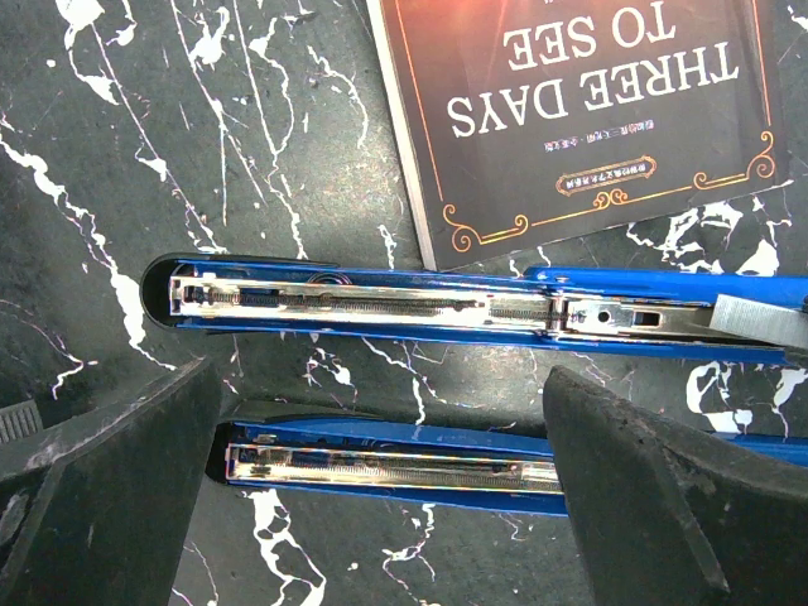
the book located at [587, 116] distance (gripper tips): 12.4 centimetres
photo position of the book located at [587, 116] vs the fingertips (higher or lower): higher
